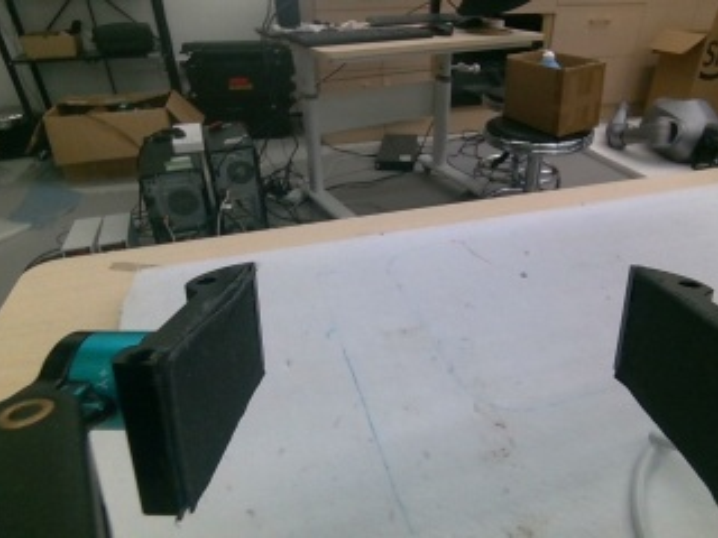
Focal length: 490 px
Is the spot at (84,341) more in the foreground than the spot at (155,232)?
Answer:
Yes.
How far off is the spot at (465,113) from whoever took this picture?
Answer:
270 centimeters.
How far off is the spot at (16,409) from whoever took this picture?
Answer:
6 centimeters.
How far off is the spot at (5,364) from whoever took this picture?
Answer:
33 centimeters.
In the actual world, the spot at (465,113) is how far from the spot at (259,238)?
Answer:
251 centimeters.
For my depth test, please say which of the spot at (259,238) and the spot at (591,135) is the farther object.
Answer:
The spot at (591,135).
